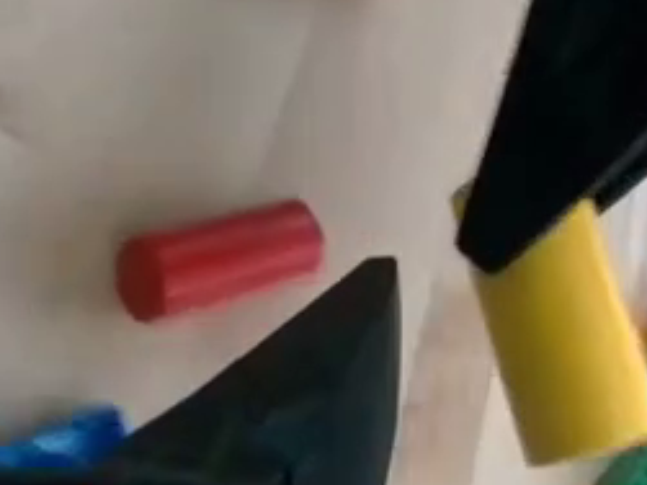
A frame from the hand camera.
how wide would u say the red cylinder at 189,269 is 2.5 cm.
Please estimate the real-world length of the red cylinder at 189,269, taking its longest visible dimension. 6.7 cm.
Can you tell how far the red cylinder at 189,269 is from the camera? 25.3 cm.
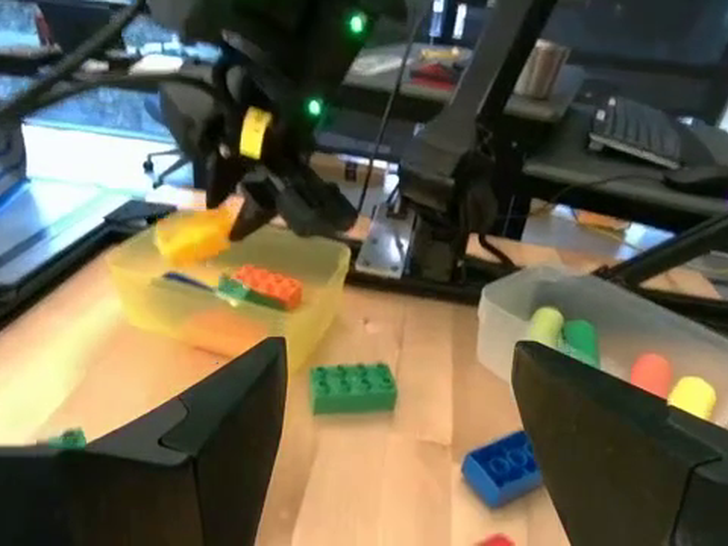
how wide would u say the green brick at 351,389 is 3.4 cm.
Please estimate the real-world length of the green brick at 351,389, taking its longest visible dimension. 6.3 cm.
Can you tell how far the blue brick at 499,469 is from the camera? 31.7 cm.
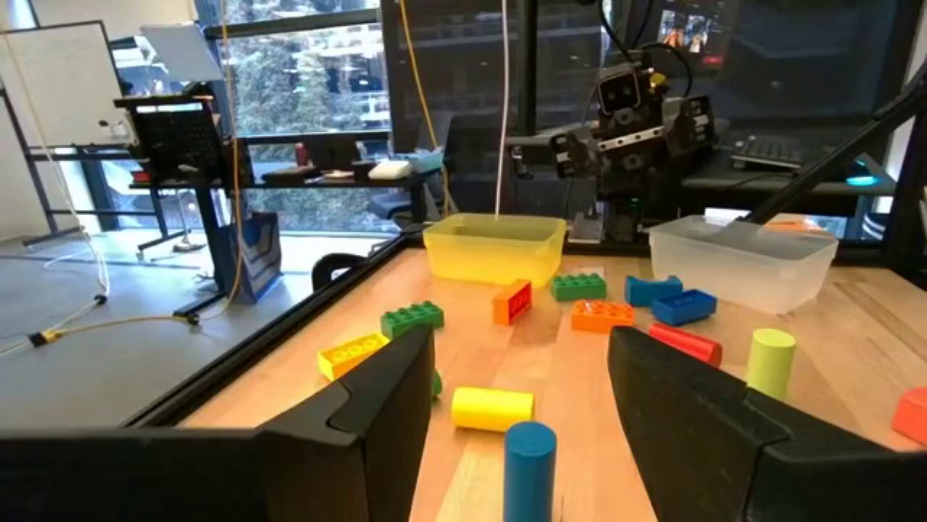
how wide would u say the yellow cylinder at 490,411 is 2.8 cm.
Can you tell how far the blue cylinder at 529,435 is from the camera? 26.6 cm.
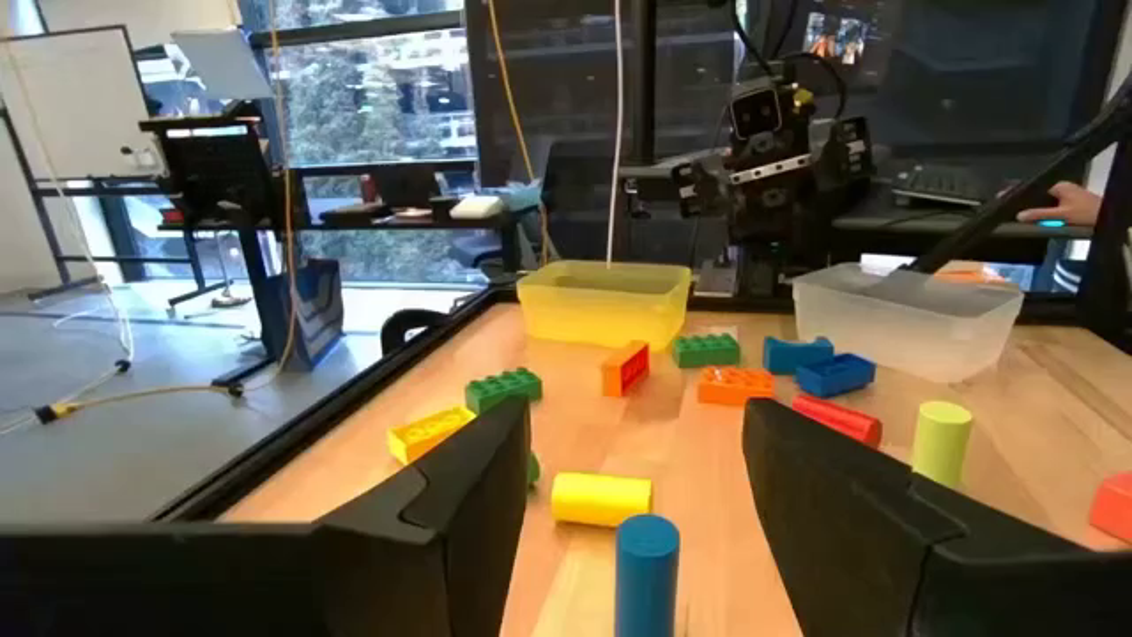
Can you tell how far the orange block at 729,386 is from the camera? 49.8 cm.
